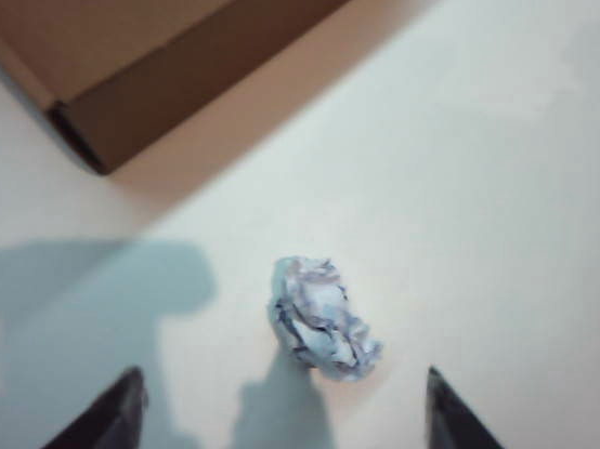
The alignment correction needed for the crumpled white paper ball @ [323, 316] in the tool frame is 0.2 inches right and 2.0 inches down.
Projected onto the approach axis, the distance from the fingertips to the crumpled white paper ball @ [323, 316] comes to 2.9 inches.
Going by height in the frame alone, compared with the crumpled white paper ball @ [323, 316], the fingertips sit lower.
